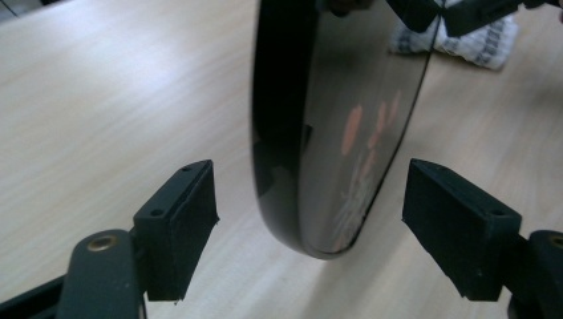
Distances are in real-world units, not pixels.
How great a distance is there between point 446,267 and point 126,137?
0.774 ft

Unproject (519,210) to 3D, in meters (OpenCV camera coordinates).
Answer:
(0.170, 0.036, 0.204)

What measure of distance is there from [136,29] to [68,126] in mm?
146

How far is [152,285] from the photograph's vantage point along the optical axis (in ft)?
0.231

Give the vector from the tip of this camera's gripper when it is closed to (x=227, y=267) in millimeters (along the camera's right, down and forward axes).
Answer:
(-43, 59, 63)

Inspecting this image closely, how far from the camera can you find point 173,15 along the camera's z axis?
0.341 m

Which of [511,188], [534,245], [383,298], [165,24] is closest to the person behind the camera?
[534,245]

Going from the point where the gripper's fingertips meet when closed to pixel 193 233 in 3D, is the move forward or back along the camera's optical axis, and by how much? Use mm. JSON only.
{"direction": "back", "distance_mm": 31}

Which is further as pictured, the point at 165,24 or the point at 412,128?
the point at 165,24

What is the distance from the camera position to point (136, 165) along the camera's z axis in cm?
21.8

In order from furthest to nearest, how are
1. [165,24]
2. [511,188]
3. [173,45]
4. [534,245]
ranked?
[165,24] > [173,45] > [511,188] > [534,245]

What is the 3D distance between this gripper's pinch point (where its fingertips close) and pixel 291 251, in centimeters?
8.7

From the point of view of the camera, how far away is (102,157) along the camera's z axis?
22.2 cm

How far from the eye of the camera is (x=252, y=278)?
0.174m

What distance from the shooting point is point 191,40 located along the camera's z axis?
0.312 metres

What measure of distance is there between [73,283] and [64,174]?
202 mm

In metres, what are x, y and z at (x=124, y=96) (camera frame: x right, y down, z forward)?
(-0.143, -0.058, 0.261)

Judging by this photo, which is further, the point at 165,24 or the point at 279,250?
the point at 165,24

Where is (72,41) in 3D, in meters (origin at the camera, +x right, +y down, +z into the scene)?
(-0.225, -0.127, 0.307)

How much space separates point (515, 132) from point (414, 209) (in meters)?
0.223

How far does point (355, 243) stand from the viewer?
0.616ft

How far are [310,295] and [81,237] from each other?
15.1 cm

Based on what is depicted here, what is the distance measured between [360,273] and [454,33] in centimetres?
17.8

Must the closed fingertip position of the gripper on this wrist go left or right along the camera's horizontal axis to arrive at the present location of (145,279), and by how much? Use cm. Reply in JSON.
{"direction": "left", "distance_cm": 4.2}

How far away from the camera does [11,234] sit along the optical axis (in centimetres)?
18.6

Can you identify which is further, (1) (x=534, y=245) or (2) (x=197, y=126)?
(2) (x=197, y=126)

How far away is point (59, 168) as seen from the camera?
0.215 m
